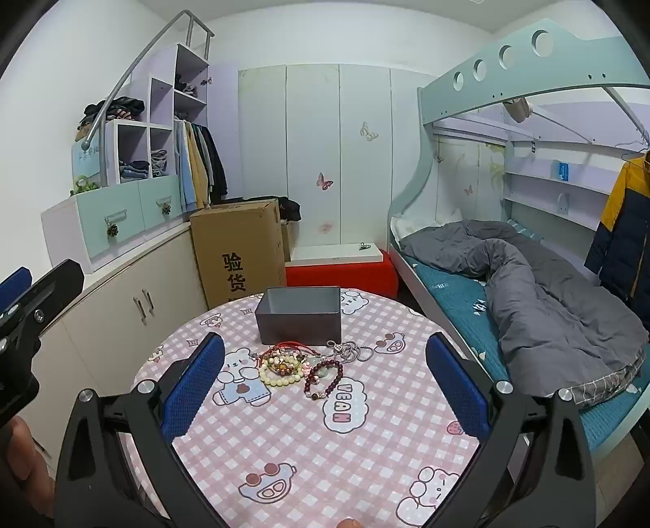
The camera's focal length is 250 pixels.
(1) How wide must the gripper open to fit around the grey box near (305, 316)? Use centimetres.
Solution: 14.0 centimetres
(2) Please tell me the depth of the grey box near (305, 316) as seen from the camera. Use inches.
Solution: 15.6 inches
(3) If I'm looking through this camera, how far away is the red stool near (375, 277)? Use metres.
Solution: 1.697 metres
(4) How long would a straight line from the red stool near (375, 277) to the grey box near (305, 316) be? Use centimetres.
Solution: 135.6 centimetres
